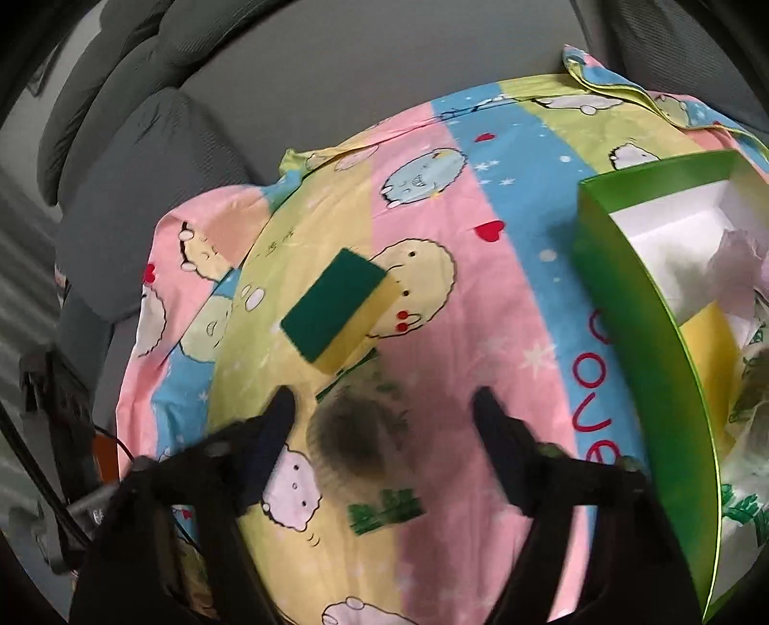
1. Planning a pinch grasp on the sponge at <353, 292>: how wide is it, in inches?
3.4 in.
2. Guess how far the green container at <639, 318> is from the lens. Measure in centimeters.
10.1 cm.
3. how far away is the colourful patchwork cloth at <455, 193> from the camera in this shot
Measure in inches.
10.1 in.
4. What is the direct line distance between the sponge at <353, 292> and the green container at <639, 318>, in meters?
0.184 m.
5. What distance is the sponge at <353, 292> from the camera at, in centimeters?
21.5 cm.
